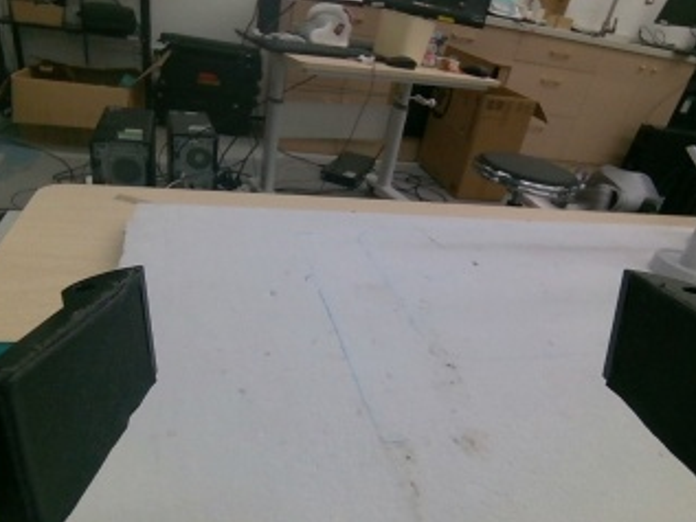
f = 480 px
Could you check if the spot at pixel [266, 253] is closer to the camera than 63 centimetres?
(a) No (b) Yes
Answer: (b) Yes
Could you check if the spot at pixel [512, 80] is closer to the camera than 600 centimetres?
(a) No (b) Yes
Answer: (b) Yes
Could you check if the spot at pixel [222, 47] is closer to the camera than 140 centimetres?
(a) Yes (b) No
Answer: (b) No
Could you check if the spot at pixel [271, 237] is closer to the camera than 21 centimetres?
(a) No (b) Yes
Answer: (a) No
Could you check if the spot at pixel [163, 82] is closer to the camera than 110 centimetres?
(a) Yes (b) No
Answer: (b) No
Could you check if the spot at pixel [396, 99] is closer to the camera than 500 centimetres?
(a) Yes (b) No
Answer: (a) Yes
